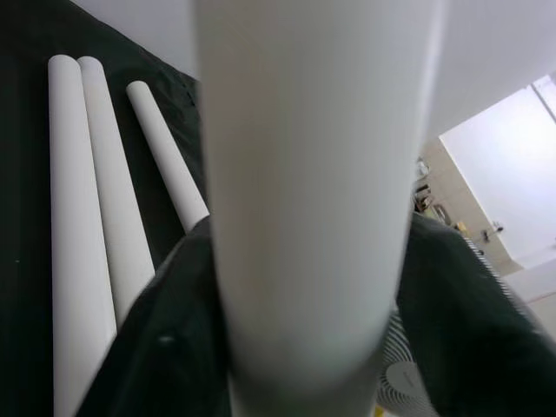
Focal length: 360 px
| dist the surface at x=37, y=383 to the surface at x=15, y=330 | 31 millimetres |
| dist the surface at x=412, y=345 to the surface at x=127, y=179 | 291 millimetres |
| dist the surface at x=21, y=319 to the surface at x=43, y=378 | 35 millimetres |
